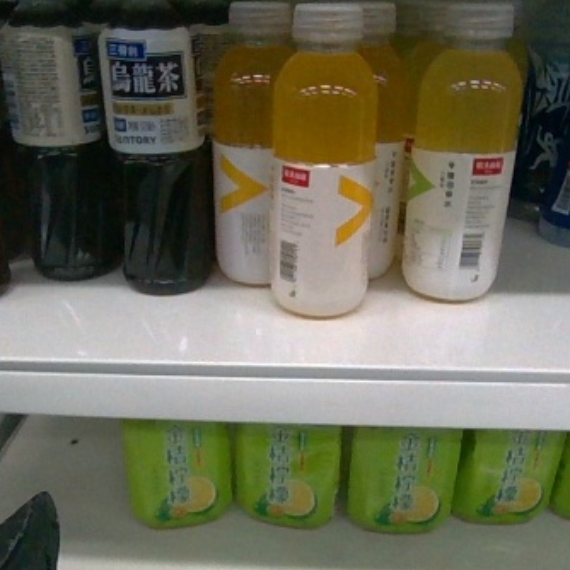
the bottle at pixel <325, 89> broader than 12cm No.
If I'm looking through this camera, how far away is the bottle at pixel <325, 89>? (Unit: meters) About 0.381m.
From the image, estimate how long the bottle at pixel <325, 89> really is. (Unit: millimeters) About 180mm.
